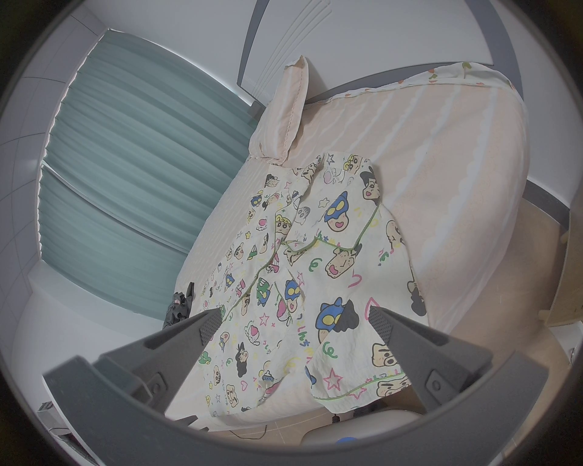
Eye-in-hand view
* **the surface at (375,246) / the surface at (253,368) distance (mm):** 279
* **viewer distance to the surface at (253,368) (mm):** 218
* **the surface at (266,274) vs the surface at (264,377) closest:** surface at (264,377)
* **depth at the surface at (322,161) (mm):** 318
